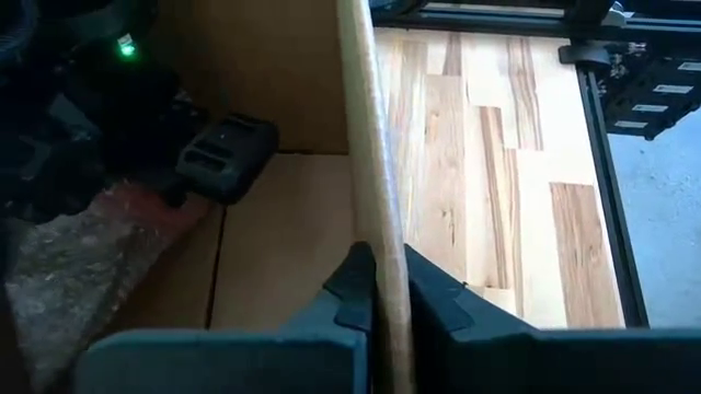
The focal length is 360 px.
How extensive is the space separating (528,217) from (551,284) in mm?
67

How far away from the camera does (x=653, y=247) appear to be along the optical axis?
1124 millimetres

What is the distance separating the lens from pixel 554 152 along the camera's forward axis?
1.253ft

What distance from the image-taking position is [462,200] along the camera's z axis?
361 mm

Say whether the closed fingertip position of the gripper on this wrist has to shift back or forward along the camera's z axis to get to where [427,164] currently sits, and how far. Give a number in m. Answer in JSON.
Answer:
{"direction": "forward", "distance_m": 0.267}

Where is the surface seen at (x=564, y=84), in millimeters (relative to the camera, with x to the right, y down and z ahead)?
(251, -137, 418)

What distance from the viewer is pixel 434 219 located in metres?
0.353

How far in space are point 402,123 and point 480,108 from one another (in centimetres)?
9.2

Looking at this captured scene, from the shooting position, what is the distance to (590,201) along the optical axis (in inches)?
14.15

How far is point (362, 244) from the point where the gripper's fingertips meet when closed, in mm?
11

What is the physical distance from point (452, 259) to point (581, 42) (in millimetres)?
338

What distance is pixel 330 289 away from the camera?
0.072 m

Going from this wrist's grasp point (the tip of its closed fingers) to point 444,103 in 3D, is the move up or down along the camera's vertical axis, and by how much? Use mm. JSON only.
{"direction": "up", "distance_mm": 131}

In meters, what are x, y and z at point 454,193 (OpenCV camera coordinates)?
(0.103, -0.007, 0.364)

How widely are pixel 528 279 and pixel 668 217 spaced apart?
48.05 inches

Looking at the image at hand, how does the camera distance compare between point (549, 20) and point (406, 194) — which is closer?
point (406, 194)

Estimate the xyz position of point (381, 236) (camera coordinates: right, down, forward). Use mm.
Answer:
(6, 8, 81)

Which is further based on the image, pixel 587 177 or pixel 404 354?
pixel 587 177

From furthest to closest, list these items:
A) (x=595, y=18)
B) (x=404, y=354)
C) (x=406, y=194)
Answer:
1. (x=595, y=18)
2. (x=406, y=194)
3. (x=404, y=354)

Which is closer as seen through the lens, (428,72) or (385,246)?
(385,246)

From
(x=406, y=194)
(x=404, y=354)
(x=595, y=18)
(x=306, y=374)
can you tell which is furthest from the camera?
(x=595, y=18)

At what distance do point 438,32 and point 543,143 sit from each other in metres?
0.195

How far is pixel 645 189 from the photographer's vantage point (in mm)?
1207

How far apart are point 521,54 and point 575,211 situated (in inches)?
8.27

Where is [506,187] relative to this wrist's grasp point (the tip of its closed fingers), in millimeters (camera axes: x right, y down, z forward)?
(148, -32, 256)

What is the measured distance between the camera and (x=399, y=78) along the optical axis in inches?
16.64

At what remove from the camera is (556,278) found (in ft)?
1.081
